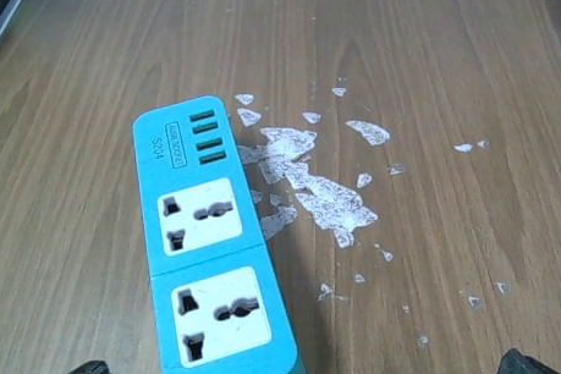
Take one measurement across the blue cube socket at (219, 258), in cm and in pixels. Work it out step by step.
Actual size ≈ 4.7 cm
Edge pixels: (152, 279), (264, 245)
Size in pixels = √((264 − 152)² + (279 − 245)²) = 117 px
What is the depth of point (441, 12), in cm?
33.1
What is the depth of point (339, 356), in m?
0.198
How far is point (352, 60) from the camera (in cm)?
30.9
